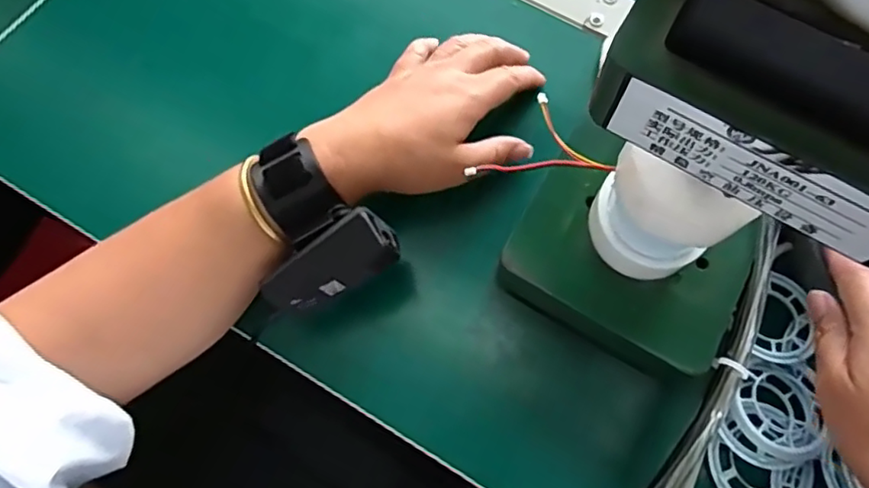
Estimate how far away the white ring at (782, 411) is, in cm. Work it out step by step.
Edge pixels: (777, 367), (777, 464)
Real span ≈ 5.4 cm
Span in the image = 464 - 367 = 97 px
Focal length ≈ 590 px
Depth = focal length · real span / span in the image = 590 · 5.4 / 97 = 32.8 cm
